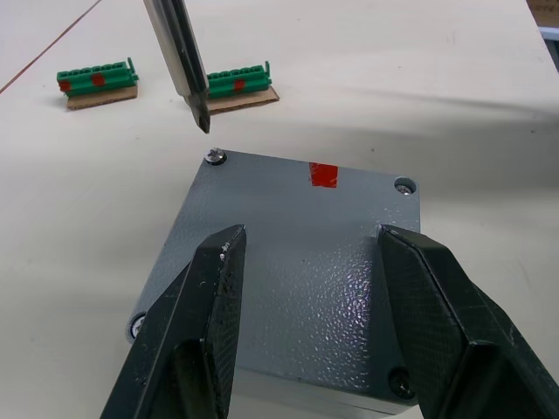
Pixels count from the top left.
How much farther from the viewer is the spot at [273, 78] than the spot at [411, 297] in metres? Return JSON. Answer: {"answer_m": 0.180}
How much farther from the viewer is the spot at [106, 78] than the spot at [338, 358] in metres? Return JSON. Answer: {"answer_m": 0.140}
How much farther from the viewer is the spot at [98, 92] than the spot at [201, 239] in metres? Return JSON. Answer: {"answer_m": 0.130}
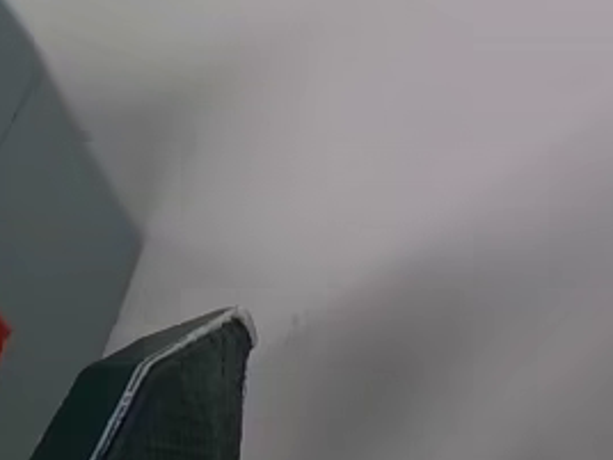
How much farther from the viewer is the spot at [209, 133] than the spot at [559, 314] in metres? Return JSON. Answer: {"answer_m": 0.035}
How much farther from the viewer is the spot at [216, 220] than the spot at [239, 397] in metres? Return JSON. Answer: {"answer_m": 0.053}
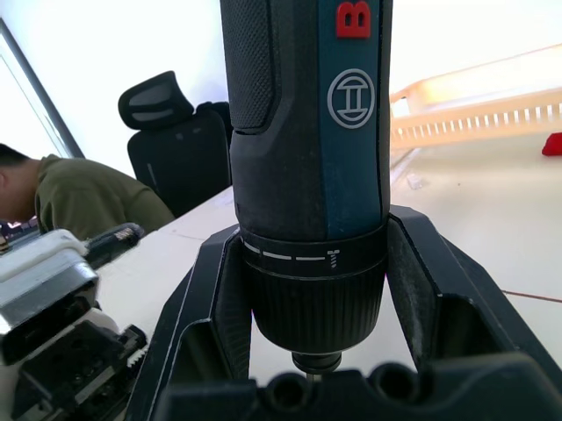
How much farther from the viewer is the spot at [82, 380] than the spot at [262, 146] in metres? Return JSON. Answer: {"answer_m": 0.080}
